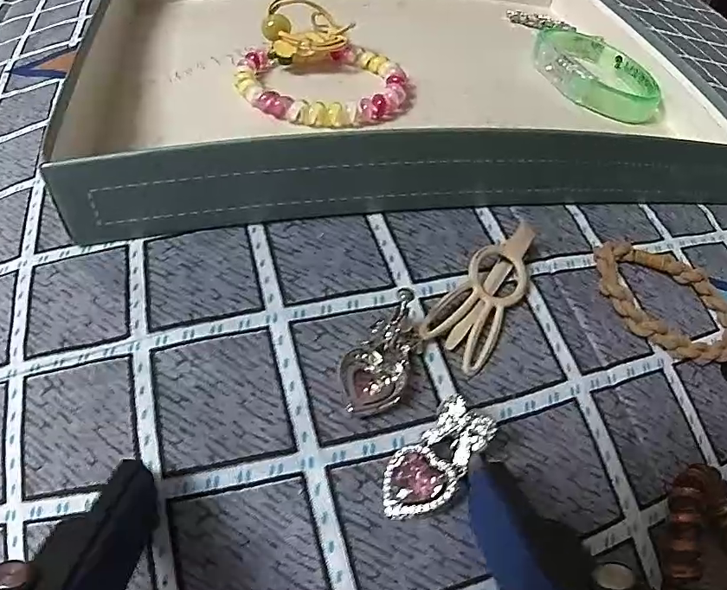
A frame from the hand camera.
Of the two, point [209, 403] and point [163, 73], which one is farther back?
Point [163, 73]
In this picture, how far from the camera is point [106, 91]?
Roughly 19.8 cm
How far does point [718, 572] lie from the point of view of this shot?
Roughly 11.3 cm
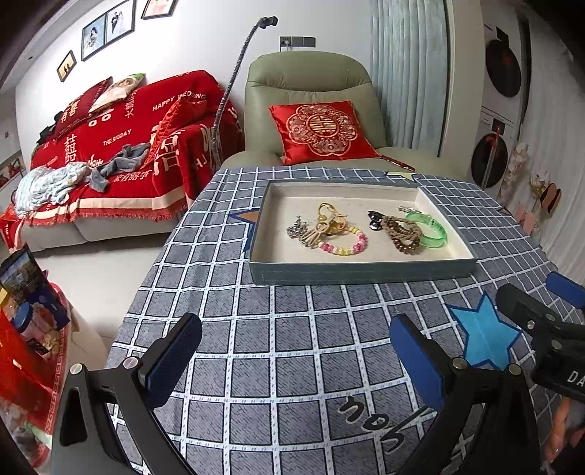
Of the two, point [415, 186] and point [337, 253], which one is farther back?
Point [415, 186]
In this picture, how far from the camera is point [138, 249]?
Roughly 114.4 cm
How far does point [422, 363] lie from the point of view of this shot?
Roughly 7.1 cm
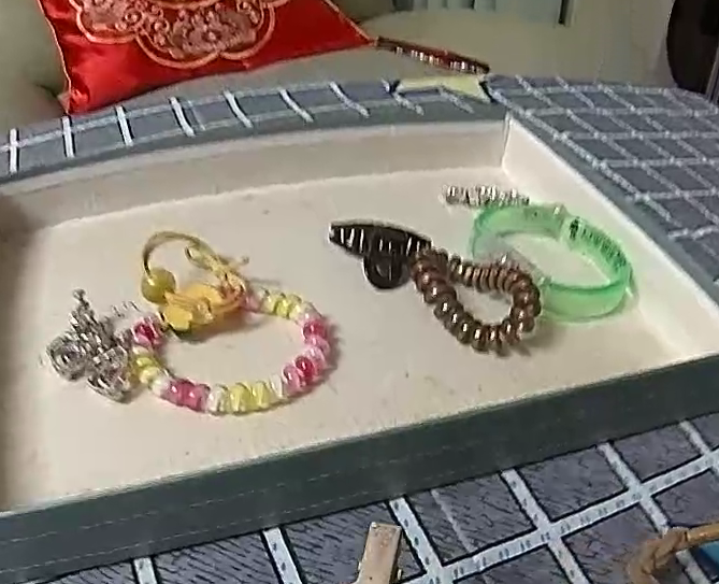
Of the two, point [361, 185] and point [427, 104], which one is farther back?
Point [427, 104]
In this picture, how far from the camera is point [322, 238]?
Roughly 30.8 cm
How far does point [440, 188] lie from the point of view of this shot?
Roughly 35.8 cm
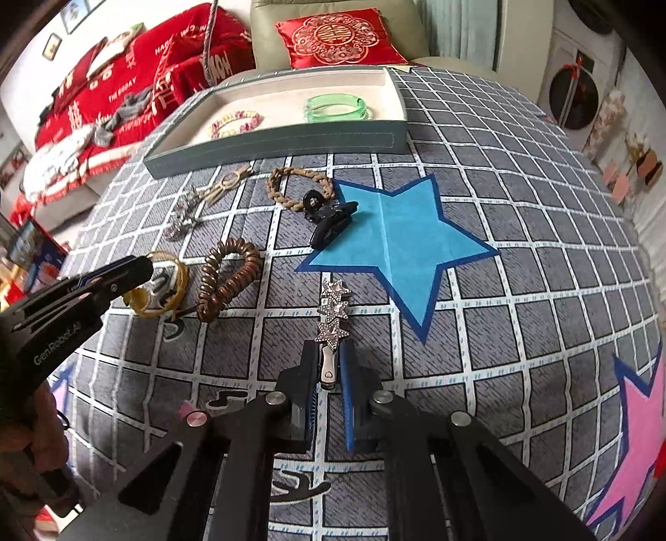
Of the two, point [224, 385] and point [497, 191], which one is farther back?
Point [497, 191]
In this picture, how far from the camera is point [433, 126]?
Roughly 23.0 cm
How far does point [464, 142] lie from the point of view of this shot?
Roughly 21.1 cm
